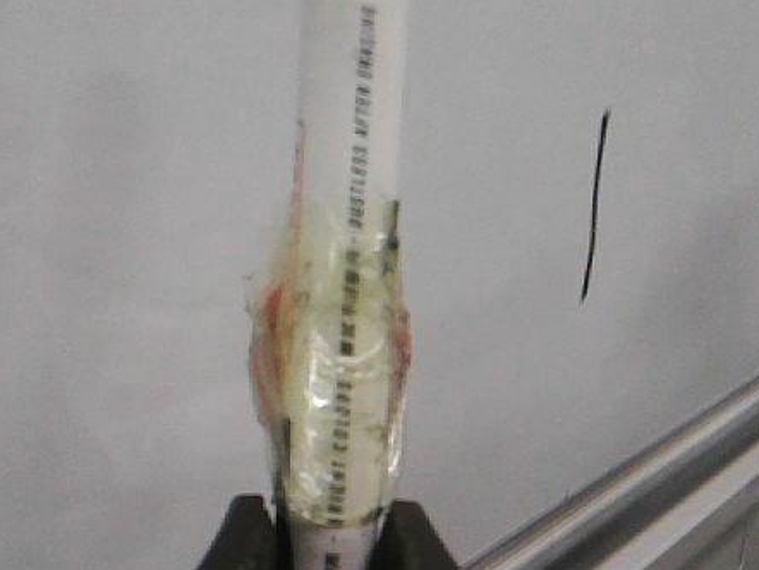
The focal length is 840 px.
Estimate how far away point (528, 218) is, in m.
0.239
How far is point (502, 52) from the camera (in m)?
0.215
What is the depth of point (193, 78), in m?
0.160
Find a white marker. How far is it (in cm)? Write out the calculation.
Pixel: (352, 150)
Endpoints: (249, 355), (409, 355)
Size in pixels = 409 - 249 = 160 px
Real size ≈ 2.2 cm
Depth = focal length · real size / size in pixels = 840 · 2.2 / 160 = 11.6 cm
